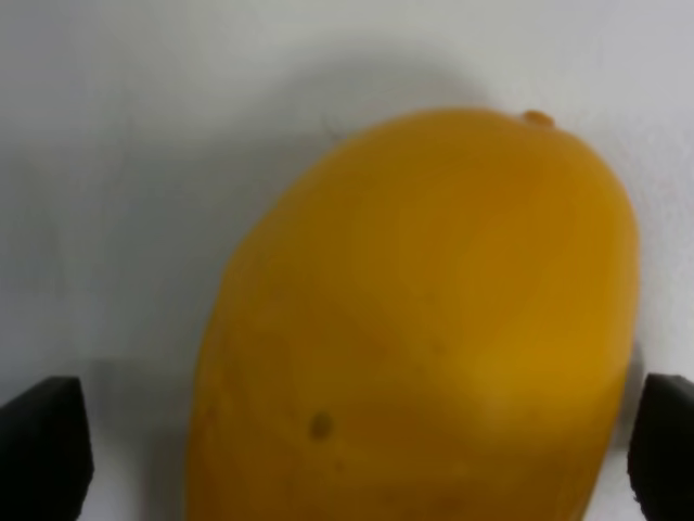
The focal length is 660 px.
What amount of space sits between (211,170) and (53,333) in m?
0.044

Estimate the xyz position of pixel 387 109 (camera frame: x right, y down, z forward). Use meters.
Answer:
(0.007, -0.028, 0.120)

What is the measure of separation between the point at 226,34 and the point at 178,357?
0.061m

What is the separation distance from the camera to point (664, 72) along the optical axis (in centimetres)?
11.8

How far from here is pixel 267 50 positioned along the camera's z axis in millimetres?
120

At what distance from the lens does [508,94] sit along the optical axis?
0.120m

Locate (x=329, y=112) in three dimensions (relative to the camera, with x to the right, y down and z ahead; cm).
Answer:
(-0.4, -2.7, 12.1)

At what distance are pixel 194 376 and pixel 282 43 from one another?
6.3 centimetres

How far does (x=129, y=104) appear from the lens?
0.122 metres

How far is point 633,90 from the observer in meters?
0.118

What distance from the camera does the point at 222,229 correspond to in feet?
0.409

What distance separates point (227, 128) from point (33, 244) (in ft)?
0.142

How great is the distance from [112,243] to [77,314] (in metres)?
0.016

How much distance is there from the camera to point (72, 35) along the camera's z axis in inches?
4.74

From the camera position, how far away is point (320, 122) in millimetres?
121

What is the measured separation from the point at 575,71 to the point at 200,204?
0.072 meters

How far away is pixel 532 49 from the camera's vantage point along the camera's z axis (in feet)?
0.388

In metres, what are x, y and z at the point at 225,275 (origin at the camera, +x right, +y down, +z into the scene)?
(-0.023, 0.003, 0.122)
